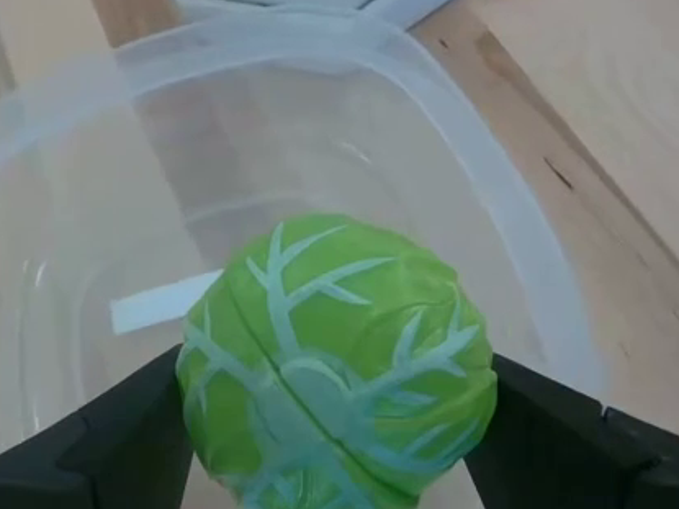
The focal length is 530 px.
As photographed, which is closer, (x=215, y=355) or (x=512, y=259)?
(x=215, y=355)

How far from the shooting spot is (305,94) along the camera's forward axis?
0.201m

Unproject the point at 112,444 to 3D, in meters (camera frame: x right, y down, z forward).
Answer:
(-0.028, 0.023, 0.062)

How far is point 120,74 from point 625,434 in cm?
15.3

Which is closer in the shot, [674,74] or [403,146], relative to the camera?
[403,146]

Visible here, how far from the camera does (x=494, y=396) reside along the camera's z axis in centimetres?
8.6

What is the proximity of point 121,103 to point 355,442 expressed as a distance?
0.128 m

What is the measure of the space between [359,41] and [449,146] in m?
0.041

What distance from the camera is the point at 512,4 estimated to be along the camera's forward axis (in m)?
0.211

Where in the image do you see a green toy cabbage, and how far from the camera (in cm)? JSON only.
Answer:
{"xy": [336, 373], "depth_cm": 7.3}

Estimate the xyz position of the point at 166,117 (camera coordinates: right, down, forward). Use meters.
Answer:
(-0.068, -0.053, 0.202)

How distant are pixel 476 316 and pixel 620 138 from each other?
0.136 meters

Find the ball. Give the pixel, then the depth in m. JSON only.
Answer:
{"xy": [213, 398], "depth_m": 0.077}

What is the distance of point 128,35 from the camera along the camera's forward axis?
219 mm

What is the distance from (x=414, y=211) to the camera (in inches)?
6.82

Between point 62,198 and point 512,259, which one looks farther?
point 62,198

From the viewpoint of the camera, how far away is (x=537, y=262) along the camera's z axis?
130 millimetres

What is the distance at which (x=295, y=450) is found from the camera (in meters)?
0.074

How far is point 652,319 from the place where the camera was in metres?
0.166
